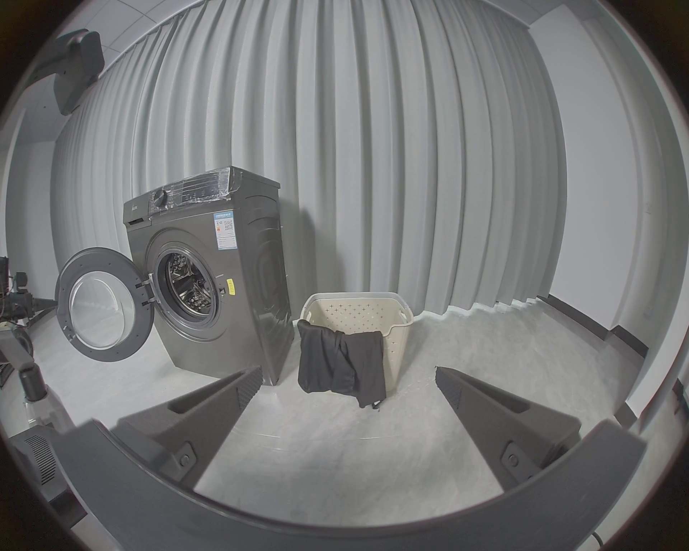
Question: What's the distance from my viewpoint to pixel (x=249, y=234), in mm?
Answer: ~557 mm.

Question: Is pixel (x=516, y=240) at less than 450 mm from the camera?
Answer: No.

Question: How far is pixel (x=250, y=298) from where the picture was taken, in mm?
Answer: ~569 mm.

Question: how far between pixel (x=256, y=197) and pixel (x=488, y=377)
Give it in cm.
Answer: ~125.5 cm.

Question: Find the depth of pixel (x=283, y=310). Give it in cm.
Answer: ~88.1 cm.

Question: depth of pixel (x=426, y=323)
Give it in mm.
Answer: ~1162 mm.

